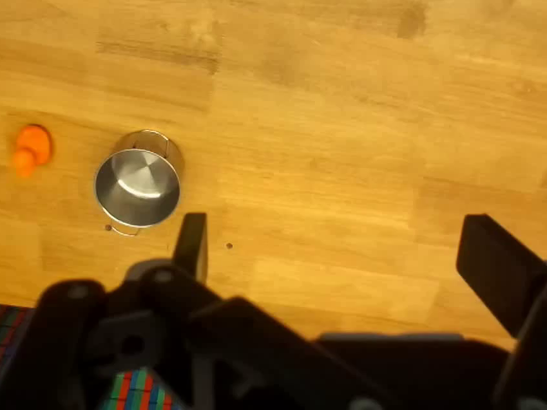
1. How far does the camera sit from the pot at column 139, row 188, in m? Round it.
approximately 0.58 meters
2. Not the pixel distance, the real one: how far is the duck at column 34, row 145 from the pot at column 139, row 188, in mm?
approximately 128 millimeters
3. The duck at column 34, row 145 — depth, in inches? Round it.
approximately 21 inches
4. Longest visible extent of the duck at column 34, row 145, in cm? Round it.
approximately 6 centimeters
